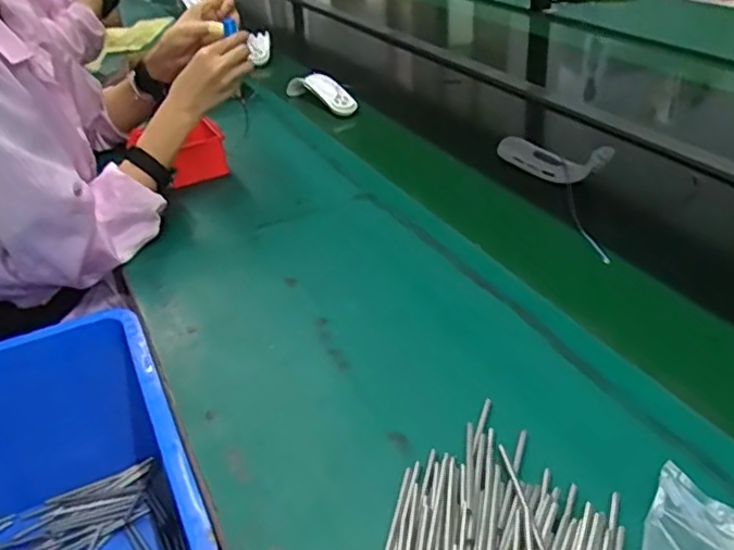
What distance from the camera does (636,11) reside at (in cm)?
201.0

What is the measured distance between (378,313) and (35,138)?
46.6 centimetres

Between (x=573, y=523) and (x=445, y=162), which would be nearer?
(x=573, y=523)

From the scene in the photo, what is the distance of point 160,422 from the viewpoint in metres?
0.61

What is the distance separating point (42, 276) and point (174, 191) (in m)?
0.23

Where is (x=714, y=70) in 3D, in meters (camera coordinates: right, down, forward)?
(1.277, -0.752, 2.381)

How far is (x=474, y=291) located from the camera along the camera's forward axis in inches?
29.34

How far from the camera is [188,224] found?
0.92m

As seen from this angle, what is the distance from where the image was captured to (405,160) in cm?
108.8

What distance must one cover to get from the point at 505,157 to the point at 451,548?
0.68 metres

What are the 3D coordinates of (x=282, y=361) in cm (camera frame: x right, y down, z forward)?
(-8.4, 8.6, 66.4)

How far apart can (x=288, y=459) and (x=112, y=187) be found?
1.463 feet

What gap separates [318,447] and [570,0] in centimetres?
175.6

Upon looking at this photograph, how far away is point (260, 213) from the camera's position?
2.991ft

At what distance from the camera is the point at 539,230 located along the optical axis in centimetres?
84.9

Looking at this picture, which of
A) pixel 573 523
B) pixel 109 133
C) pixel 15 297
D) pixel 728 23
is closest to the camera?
pixel 573 523

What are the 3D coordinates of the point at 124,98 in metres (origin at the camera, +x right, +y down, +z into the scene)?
(-0.383, -0.280, 1.066)

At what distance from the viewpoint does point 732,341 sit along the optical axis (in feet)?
2.40

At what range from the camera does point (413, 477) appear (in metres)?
0.52

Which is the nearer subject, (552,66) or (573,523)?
(573,523)

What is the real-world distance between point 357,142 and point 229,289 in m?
0.52

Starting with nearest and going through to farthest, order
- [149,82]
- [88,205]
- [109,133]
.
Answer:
[88,205] → [149,82] → [109,133]

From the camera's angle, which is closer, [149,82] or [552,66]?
[149,82]
